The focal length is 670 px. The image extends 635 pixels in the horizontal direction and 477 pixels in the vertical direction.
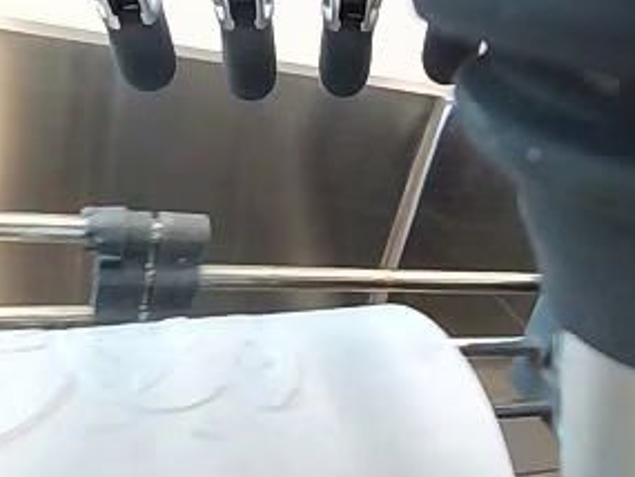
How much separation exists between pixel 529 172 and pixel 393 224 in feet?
1.14

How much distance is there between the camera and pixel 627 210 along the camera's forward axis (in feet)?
0.19

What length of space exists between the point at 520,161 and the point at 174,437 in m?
0.07

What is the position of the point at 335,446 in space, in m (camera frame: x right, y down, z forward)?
(0.003, 0.032, 0.114)

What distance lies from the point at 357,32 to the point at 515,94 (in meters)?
0.12

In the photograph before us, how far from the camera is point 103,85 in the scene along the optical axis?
0.33 meters

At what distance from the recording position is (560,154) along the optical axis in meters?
0.06

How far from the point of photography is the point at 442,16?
0.07m

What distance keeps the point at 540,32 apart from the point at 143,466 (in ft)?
0.28

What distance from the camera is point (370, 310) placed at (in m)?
0.14

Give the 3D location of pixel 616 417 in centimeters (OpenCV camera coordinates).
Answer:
(3.4, 2.0, 7.9)

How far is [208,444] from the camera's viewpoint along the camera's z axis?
112 mm

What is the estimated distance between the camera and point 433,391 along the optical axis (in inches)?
4.70

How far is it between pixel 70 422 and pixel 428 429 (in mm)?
57

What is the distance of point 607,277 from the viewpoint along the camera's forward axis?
0.07 meters

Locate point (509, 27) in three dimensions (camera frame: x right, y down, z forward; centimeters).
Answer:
(1.8, -2.0, 6.2)

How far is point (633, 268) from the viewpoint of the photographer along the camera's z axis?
0.208 feet
